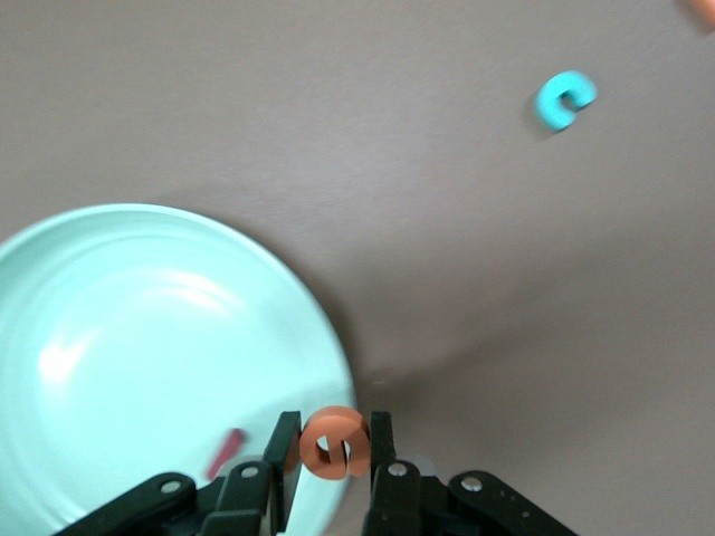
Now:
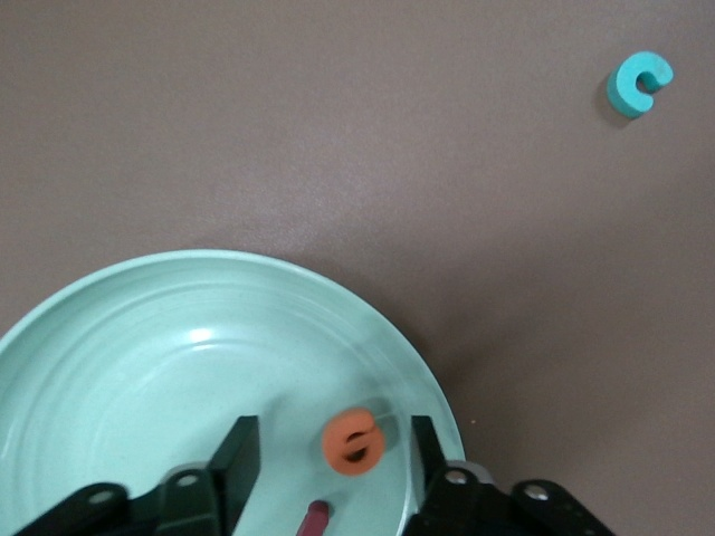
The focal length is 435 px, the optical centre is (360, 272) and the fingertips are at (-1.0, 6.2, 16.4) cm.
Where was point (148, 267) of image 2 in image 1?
[118, 213]
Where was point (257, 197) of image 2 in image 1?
[214, 165]
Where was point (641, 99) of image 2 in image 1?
[563, 115]
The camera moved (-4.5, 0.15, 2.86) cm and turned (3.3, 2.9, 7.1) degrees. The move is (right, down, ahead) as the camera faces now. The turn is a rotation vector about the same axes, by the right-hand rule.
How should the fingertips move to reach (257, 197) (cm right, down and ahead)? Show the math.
Match in image 1: (214, 165)
Lens distortion: small
With the camera's turn undone = (214, 165) rotated by (-3.3, -2.9, -7.1) degrees = (180, 210)
Disparity in x = 180 - 257 = -77 px
Pixels from centre = 180 - 360 = -180 px
Depth = (focal length * move right - pixels from centre * move ahead) / disparity = (435 * (-4.5) - (-180) * 2.86) / (-77) = (-1957.5 - (-514.8)) / (-77) = -1442.7 / (-77) = 18.7 cm
Right of the camera = (x - centre x) * depth / focal length = (257 - 360) * 18.7 / 435 = -4.4 cm
Down from the camera = (y - centre y) * depth / focal length = (197 - 272) * 18.7 / 435 = -3.2 cm
From the fingertips = (right, down, depth) - fingertips = (-4.4, -3.2, 18.7) - (-1.0, 6.2, 16.4) = (-3.4, -9.4, 2.3) cm
Between the fingers? no
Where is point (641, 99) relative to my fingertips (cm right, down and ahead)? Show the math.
Match in image 1: (563, 115)
Lens distortion: small
With the camera's turn undone = (563, 115) rotated by (-3.3, -2.9, -7.1) degrees = (515, 124)
Disparity in x = 515 - 641 = -126 px
Pixels from centre = 515 - 360 = 155 px
Depth = (focal length * move right - pixels from centre * move ahead) / disparity = (435 * (-4.5) - 155 * 2.86) / (-126) = (-1957.5 - 443.3) / (-126) = -2400.8 / (-126) = 19.1 cm
Right of the camera ~ 12.5 cm
Down from the camera ~ -7.7 cm
From the fingertips = (right, down, depth) - fingertips = (12.5, -7.7, 19.1) - (-1.0, 6.2, 16.4) = (13.5, -13.9, 2.7) cm
Between the fingers? no
